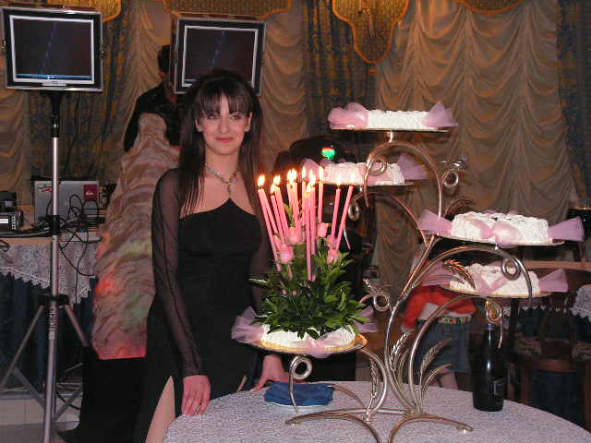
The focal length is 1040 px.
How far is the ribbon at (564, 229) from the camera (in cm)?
267.0
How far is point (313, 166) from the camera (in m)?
3.115
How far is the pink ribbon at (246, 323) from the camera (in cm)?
288.0
